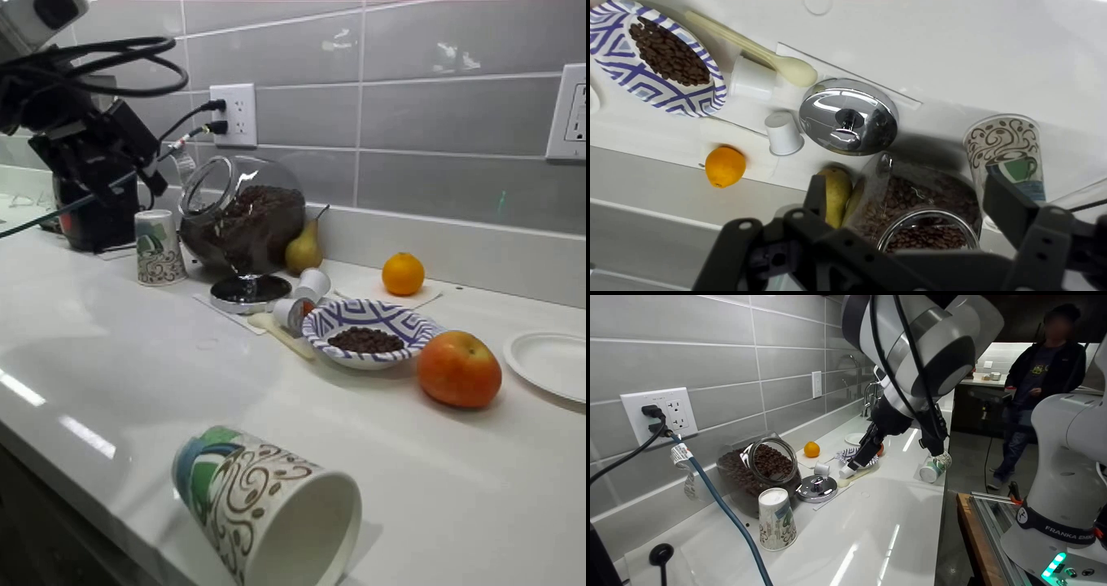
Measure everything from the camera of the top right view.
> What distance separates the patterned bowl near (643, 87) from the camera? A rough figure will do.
approx. 37 centimetres
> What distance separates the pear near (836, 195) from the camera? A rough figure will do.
approx. 45 centimetres
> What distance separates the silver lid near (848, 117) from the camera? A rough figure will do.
approx. 36 centimetres
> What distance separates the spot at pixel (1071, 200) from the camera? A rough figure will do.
approx. 45 centimetres
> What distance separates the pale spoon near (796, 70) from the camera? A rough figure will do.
approx. 34 centimetres
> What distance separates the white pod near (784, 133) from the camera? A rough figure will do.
approx. 39 centimetres
